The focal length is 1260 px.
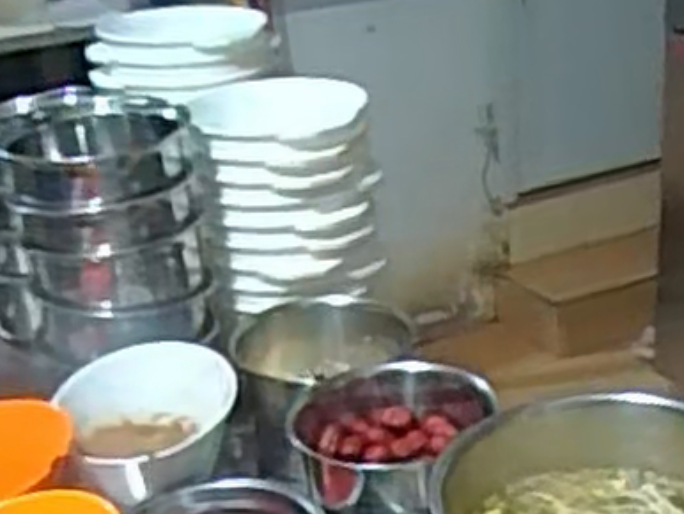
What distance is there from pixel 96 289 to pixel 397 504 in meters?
0.481

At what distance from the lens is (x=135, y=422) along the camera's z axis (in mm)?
1134

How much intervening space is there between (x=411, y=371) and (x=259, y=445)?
7.42 inches

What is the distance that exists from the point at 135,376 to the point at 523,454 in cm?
37.5

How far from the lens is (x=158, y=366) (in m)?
1.120

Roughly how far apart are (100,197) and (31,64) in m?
1.706

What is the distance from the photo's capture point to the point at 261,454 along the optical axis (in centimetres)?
114.7

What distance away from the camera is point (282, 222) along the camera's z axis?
4.013 ft

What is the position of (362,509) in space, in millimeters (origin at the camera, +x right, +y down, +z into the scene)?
(15, 192, 952)

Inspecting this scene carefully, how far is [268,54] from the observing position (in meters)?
1.491

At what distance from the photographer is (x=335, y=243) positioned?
1218 millimetres

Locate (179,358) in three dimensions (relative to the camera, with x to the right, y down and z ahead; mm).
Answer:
(-141, 90, 1112)

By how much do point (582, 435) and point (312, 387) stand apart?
237 millimetres

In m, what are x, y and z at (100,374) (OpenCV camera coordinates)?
(-0.214, 0.105, 1.133)

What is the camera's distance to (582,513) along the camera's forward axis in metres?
0.865

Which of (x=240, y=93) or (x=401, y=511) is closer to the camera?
(x=401, y=511)

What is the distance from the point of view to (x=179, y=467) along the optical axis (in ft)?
3.302

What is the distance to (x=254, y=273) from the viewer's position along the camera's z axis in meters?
1.244

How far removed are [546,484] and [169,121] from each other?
551 mm
